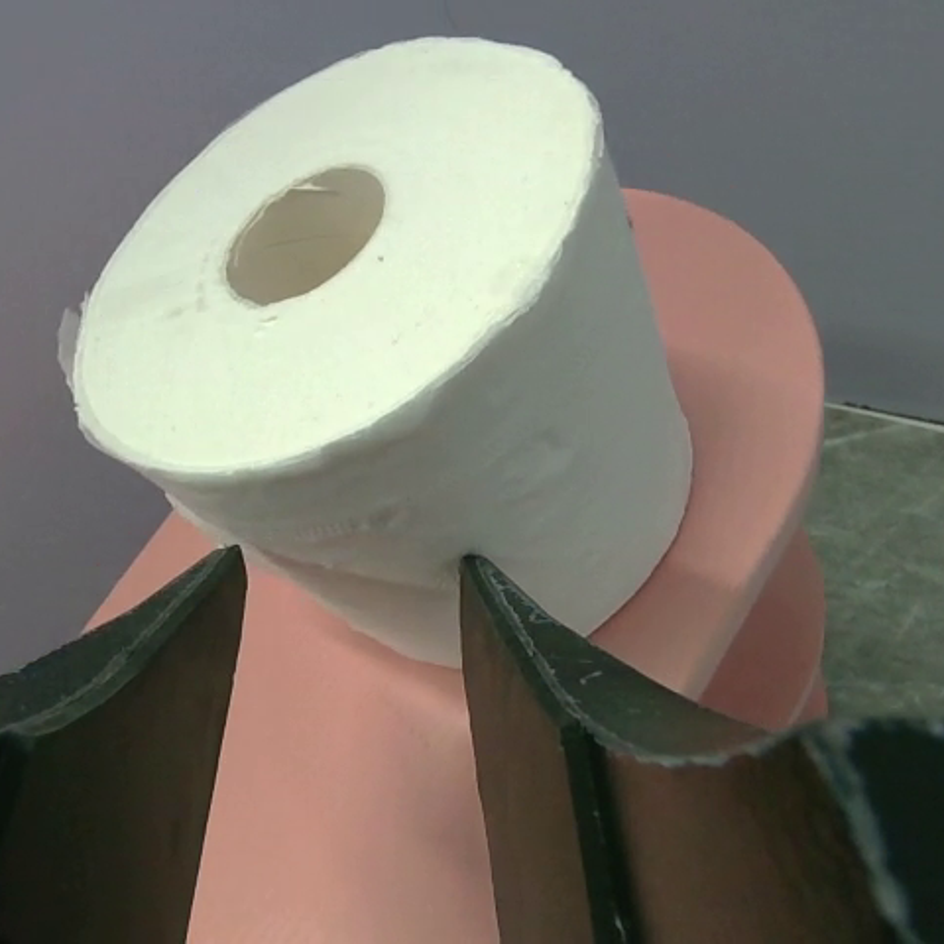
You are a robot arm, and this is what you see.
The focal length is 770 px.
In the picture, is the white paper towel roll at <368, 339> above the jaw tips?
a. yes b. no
a. yes
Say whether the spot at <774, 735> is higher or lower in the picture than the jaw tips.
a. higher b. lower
b. lower
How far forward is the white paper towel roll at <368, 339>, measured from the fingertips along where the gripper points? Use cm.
1.2 centimeters
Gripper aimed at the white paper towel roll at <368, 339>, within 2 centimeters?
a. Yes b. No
b. No
